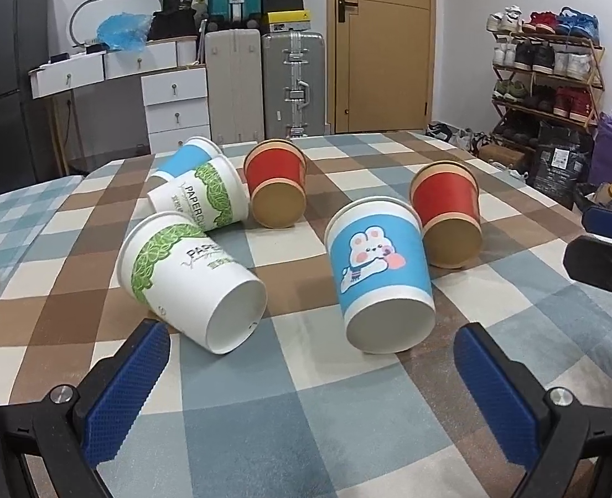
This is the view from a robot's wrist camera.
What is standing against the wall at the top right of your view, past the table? A shoe rack
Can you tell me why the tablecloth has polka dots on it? The tablecloth doesn't have polka dots; it has a checked pattern in brown, blue and white.
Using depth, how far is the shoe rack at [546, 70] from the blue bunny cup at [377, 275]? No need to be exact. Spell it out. seventy-four inches
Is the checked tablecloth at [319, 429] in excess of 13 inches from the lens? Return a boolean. false
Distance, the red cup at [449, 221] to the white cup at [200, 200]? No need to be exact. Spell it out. eight inches
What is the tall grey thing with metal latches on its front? It is a hard-shell suitcase.
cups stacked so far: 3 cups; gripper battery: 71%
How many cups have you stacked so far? I have stacked 3 cups so far.
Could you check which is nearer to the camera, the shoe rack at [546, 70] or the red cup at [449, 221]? the red cup
